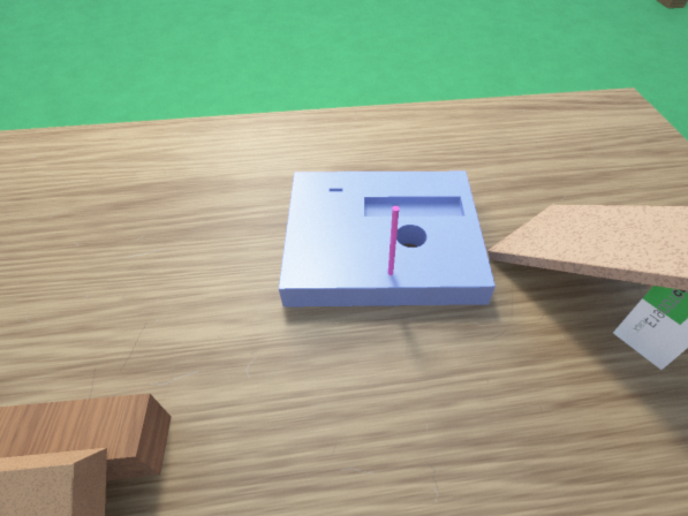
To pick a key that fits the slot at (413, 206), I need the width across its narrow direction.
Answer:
0.9 in
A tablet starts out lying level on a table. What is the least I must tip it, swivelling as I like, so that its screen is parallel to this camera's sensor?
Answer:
39 degrees
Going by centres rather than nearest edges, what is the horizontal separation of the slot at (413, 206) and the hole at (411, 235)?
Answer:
1.3 in
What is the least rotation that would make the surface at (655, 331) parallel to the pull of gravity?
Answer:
0 degrees
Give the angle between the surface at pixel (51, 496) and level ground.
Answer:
29 degrees
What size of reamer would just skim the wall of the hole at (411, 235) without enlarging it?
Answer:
0.9 in
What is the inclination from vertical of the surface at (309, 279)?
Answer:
90 degrees
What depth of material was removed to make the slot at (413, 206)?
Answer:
0.3 in
